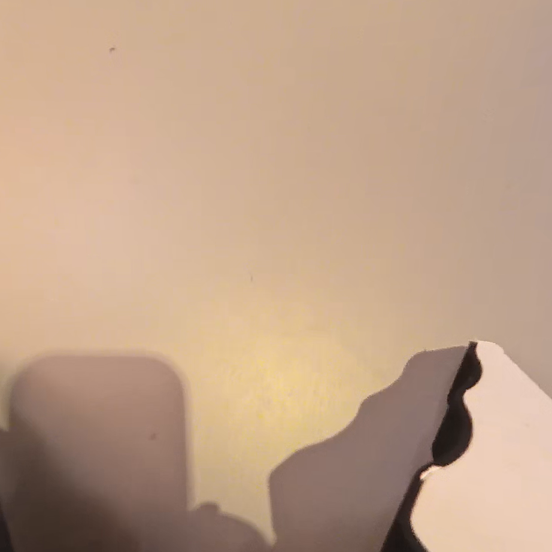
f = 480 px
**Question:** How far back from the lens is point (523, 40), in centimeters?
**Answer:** 16.8 centimeters from the camera.

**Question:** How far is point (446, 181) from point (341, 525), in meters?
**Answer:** Roughly 0.101 meters in a straight line.

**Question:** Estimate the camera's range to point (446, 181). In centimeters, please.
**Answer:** The camera is 15.3 centimeters from point (446, 181).

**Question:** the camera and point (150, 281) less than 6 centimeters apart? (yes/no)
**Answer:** No.

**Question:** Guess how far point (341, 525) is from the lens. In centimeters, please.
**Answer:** About 12.3 centimeters from the camera.

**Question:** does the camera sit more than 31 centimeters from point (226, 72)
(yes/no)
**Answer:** No.

